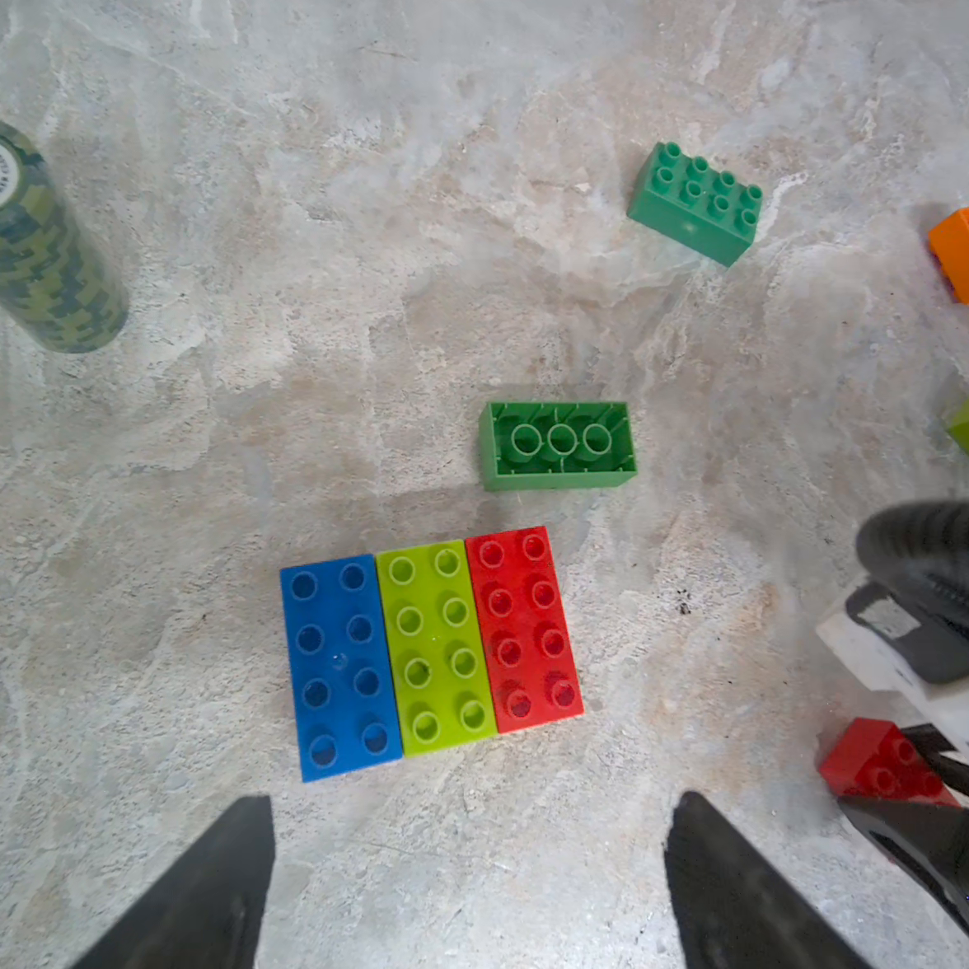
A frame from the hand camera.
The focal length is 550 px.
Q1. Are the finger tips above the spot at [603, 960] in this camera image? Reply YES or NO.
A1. YES

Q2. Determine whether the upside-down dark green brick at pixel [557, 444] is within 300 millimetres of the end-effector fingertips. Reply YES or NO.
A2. YES

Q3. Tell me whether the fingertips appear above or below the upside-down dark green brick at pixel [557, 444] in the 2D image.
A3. below

